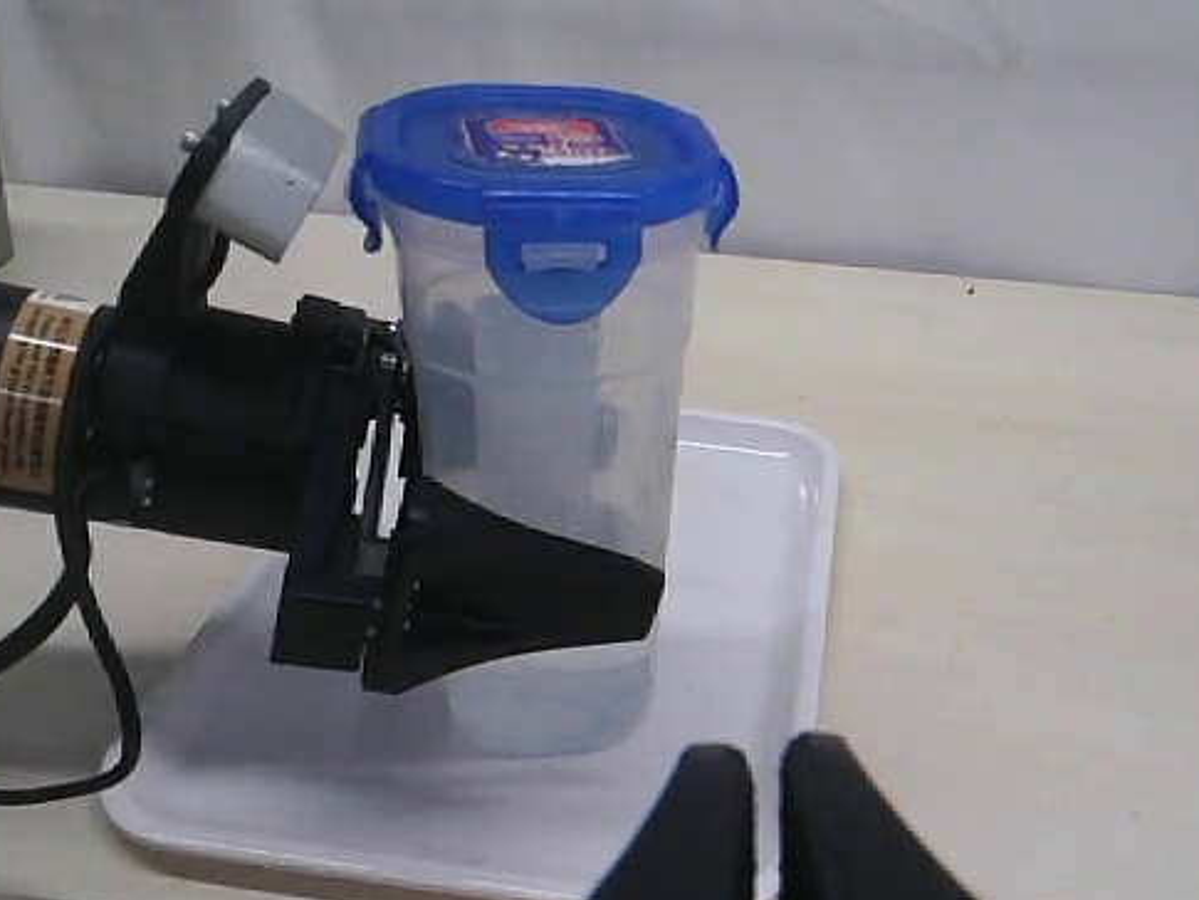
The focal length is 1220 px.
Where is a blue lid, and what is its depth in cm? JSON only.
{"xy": [525, 161], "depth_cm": 26.6}
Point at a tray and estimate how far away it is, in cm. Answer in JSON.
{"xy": [278, 767], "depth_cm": 36.5}
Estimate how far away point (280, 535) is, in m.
0.304
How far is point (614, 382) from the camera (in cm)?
29.9
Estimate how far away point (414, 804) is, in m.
0.358
